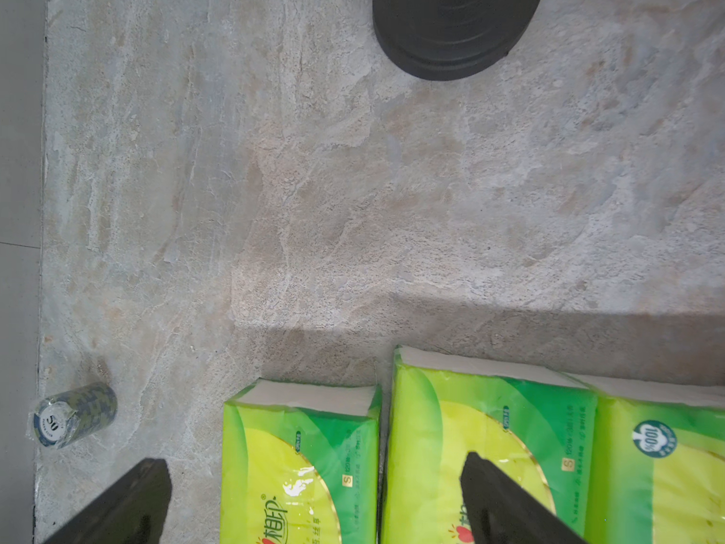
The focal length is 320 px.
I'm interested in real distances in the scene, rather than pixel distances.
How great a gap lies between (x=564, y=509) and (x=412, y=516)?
0.238 feet

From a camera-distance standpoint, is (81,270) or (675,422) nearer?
(675,422)

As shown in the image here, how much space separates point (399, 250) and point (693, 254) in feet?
0.574

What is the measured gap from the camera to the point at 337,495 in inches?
6.68

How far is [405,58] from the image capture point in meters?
0.240

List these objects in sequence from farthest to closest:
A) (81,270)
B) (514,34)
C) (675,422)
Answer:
(81,270)
(514,34)
(675,422)

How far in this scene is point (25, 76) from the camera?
1.000ft

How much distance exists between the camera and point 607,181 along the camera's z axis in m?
0.235

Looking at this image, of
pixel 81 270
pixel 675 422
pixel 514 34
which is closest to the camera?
pixel 675 422

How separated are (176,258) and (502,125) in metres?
0.267

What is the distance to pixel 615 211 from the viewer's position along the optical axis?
0.234m

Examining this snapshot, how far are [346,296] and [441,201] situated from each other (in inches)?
3.68

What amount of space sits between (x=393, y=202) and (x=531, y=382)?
13.8cm

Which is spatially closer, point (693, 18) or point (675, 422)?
point (675, 422)

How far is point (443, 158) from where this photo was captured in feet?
0.801

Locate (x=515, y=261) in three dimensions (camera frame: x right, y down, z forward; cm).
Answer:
(10.1, -0.5, 23.6)

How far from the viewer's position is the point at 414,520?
0.167 meters

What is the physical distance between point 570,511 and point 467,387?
2.75 inches

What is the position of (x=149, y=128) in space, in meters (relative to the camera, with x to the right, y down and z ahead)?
(-0.189, -0.118, 0.264)

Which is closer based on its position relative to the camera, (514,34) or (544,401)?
(544,401)

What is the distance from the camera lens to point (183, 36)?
26.7cm

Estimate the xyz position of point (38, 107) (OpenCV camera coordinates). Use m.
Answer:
(-0.361, -0.173, 0.318)

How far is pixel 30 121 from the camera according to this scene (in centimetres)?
31.0
